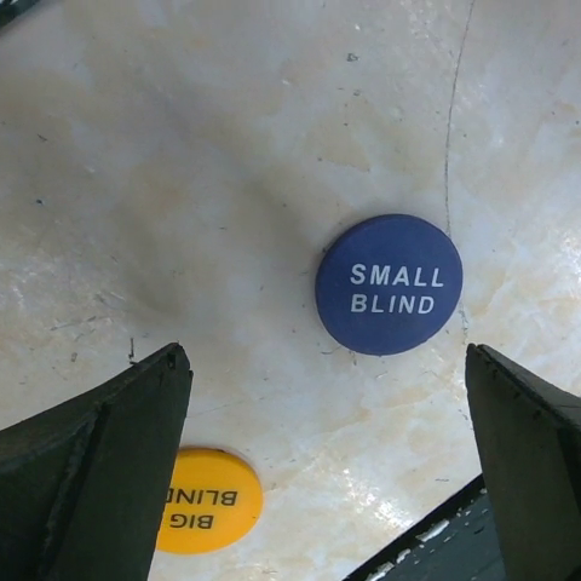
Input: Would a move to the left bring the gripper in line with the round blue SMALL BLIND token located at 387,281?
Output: no
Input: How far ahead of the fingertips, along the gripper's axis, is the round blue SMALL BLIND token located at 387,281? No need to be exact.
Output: Roughly 26 millimetres ahead of the tips.
